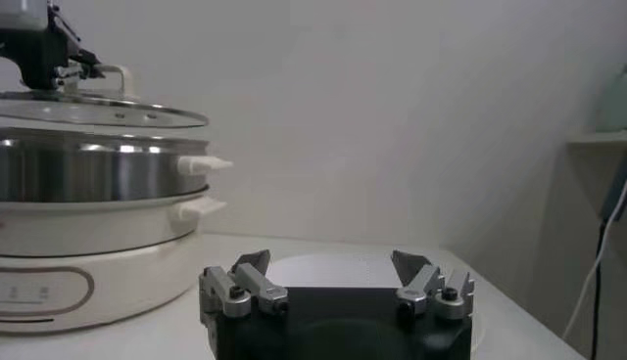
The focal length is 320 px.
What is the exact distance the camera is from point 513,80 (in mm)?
764

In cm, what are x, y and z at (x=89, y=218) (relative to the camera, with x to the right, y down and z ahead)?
(-24.5, 4.0, 34.3)

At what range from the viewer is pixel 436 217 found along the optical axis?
0.803 m

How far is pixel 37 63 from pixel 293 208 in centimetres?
54.4

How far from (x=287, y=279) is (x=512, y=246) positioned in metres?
0.638

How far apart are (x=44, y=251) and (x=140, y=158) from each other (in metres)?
0.134

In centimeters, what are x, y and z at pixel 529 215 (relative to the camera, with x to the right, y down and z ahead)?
(54.4, 8.8, 81.4)

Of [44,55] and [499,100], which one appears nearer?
[44,55]

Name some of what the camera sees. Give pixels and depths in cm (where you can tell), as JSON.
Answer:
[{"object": "steamer", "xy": [89, 170], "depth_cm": 33.5}, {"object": "cover", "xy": [98, 110]}]

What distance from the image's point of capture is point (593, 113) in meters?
0.785

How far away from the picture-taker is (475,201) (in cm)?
80.2

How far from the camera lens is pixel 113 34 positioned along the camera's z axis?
728 millimetres

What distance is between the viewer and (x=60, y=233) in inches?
13.14

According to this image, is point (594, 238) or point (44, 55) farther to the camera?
point (594, 238)

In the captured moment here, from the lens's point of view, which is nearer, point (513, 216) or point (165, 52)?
point (165, 52)

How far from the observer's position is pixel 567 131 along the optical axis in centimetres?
78.8

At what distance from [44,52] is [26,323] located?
28.5 cm

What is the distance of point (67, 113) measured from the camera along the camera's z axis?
335 millimetres
